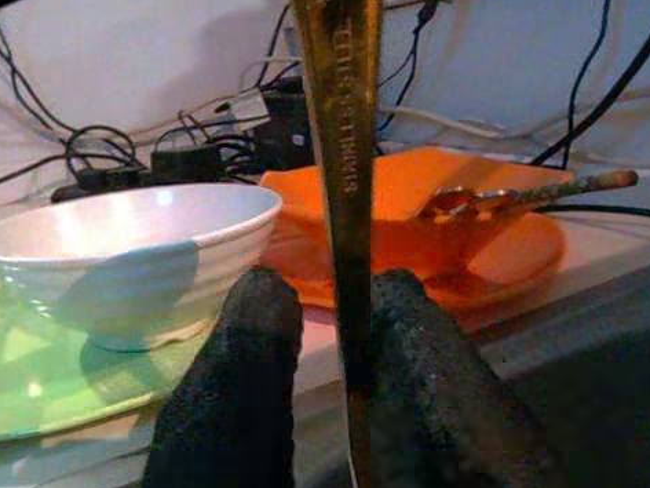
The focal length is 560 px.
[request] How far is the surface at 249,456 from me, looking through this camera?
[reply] 6.0 centimetres.
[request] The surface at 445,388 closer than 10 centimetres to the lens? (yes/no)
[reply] Yes.
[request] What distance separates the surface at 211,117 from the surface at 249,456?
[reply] 78.8 centimetres.
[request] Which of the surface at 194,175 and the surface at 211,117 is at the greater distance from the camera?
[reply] The surface at 211,117.
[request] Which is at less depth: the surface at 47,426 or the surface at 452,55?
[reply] The surface at 47,426.
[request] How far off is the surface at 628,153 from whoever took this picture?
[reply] 45.3 centimetres.
